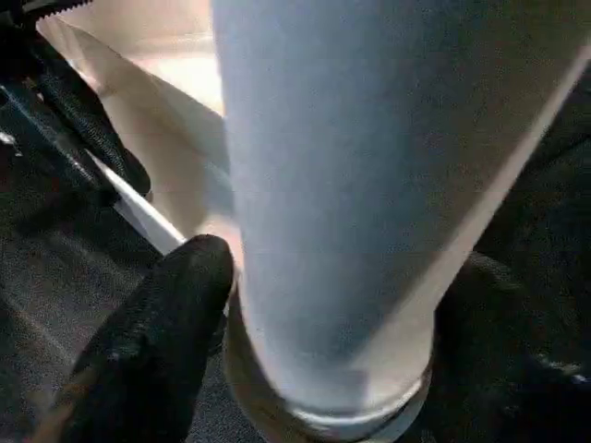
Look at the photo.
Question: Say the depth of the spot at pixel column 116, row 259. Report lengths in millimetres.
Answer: Roughly 203 millimetres.

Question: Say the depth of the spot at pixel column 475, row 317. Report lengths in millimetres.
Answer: Roughly 72 millimetres.

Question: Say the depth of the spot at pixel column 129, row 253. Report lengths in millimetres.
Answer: Roughly 206 millimetres.

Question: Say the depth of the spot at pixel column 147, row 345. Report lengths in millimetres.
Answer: Roughly 65 millimetres.

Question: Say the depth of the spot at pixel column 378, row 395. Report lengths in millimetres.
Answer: Roughly 77 millimetres.

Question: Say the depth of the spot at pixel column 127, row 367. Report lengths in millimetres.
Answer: Roughly 61 millimetres.

